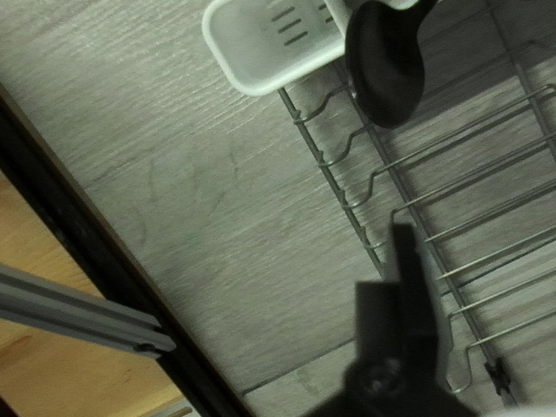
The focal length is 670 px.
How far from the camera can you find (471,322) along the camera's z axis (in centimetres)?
42.3

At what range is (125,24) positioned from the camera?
404 millimetres

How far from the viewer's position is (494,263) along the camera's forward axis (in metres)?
0.418

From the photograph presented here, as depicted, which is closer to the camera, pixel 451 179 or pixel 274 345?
pixel 451 179

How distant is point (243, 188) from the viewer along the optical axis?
1.401ft

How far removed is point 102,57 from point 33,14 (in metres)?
0.044

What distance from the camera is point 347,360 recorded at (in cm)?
45.7

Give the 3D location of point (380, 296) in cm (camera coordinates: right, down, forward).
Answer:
(2.0, 1.7, 13.2)

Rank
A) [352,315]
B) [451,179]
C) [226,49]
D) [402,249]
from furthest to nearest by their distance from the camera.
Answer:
[352,315] → [451,179] → [226,49] → [402,249]

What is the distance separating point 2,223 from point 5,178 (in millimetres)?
32

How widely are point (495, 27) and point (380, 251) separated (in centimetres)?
15.0

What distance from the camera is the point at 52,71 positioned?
419 millimetres

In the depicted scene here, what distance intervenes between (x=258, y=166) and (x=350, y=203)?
6.1 cm

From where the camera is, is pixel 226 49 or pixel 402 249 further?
pixel 226 49

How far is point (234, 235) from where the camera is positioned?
0.438 meters

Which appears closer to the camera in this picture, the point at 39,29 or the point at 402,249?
the point at 402,249

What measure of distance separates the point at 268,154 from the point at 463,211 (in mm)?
125

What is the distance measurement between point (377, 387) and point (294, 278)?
0.339 metres

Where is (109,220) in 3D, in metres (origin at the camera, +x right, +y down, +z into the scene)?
(-0.107, 0.008, 0.447)

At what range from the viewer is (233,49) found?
0.301m

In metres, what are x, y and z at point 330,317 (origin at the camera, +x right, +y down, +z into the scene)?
(0.035, 0.073, 0.448)

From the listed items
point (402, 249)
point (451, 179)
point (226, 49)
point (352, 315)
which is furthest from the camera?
point (352, 315)

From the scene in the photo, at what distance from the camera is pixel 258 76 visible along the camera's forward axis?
30.5 cm
